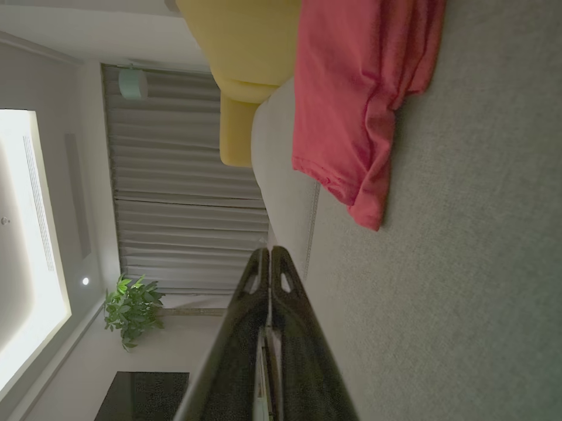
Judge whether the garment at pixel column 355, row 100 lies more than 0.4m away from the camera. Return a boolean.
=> false
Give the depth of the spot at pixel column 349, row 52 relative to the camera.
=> Somewhere near 0.20m.
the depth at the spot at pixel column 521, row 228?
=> The camera is 0.12m from the spot at pixel column 521, row 228.
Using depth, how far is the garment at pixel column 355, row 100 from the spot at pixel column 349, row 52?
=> Roughly 0.03m.
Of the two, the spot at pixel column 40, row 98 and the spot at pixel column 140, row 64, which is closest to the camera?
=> The spot at pixel column 40, row 98 is closest.
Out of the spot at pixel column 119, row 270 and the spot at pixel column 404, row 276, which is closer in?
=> The nearer one is the spot at pixel column 404, row 276.
